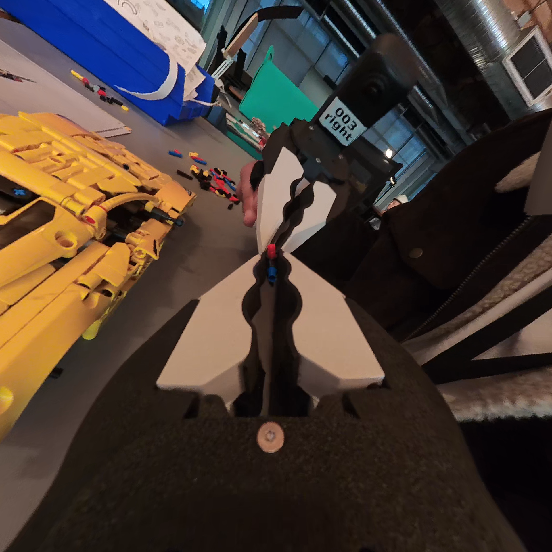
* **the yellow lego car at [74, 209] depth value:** 0.116 meters
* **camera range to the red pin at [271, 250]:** 0.137 meters
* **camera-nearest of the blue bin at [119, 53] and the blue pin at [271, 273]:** the blue pin
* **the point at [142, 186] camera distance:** 0.202 meters
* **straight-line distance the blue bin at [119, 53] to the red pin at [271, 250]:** 0.482 meters
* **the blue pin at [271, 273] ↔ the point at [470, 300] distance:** 0.204 meters
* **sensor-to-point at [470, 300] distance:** 0.217 meters
